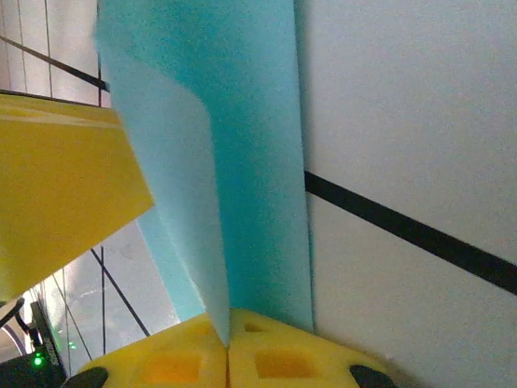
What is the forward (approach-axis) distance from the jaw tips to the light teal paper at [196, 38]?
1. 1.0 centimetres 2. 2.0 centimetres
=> 2.
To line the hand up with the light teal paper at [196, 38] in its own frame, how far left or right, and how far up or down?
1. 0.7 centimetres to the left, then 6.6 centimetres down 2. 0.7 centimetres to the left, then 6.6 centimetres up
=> 2.
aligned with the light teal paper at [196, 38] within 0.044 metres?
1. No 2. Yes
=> 1.
